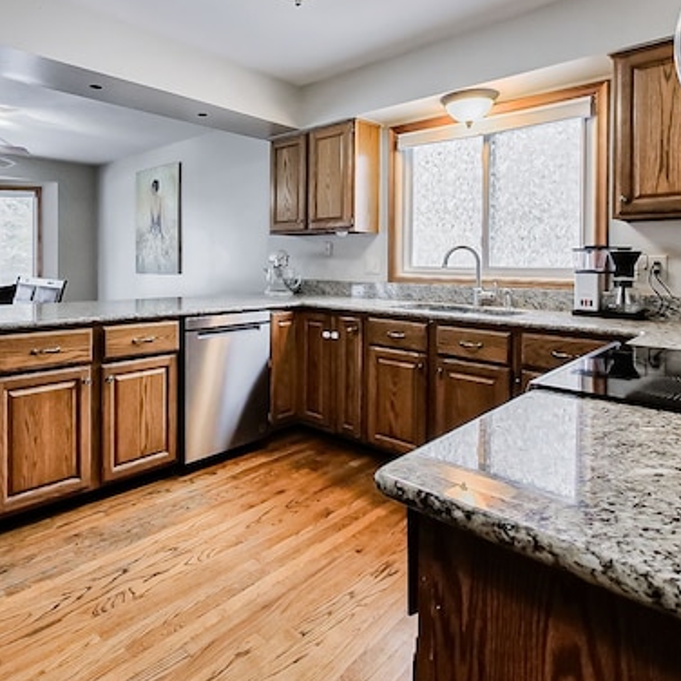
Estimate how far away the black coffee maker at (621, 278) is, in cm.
238.0
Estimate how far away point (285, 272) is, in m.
4.016
